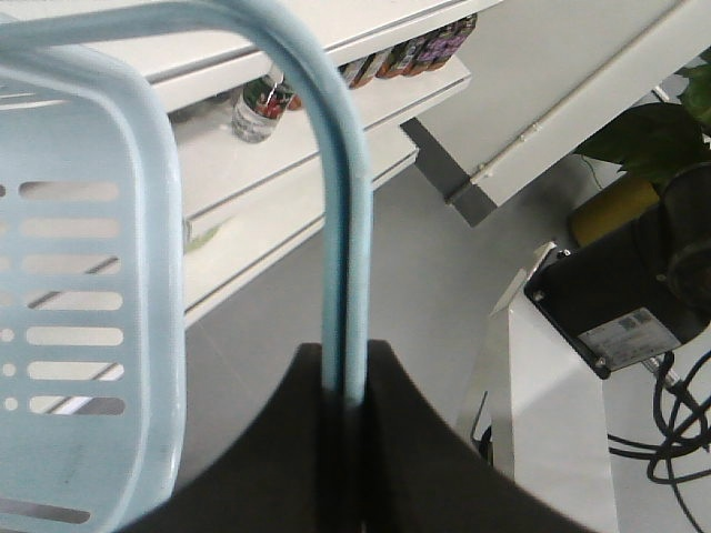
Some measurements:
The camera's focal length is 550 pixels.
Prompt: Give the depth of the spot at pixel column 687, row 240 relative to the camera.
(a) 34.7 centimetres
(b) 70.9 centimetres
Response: a

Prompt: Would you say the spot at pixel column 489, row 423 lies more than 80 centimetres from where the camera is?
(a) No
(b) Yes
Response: a

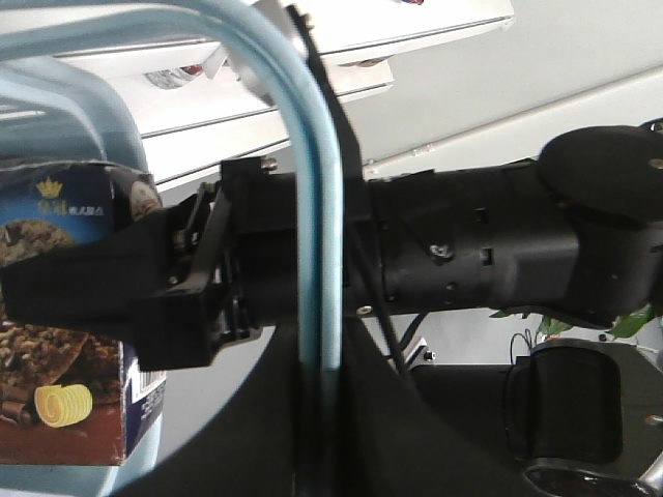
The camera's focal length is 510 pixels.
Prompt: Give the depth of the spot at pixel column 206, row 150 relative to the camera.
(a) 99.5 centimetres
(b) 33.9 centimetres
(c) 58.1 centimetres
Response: a

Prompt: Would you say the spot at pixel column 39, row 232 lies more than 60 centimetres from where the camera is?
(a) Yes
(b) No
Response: b

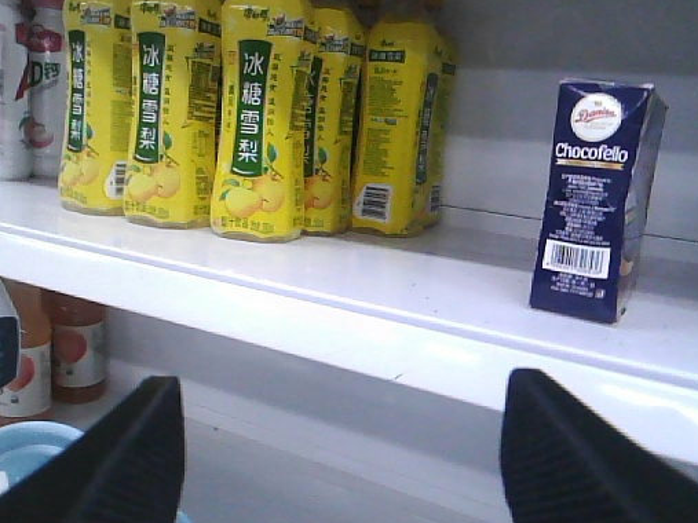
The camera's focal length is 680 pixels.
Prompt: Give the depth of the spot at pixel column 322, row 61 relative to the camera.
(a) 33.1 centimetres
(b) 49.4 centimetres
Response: b

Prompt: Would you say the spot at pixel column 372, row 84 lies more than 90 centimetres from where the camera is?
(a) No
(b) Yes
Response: a

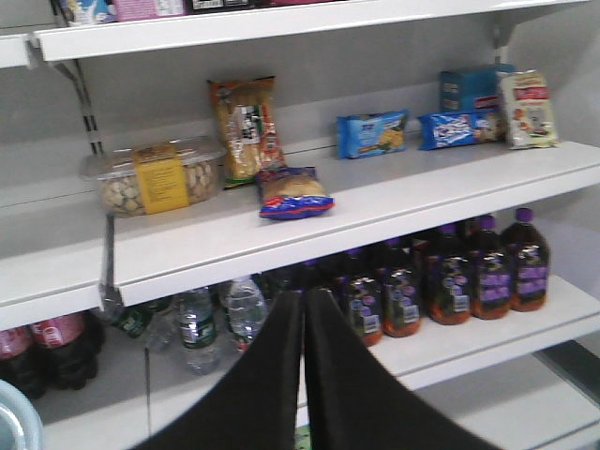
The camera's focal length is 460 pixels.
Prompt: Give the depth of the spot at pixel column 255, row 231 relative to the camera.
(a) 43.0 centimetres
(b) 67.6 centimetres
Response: b

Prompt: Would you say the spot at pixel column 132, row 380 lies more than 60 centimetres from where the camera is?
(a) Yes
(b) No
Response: a

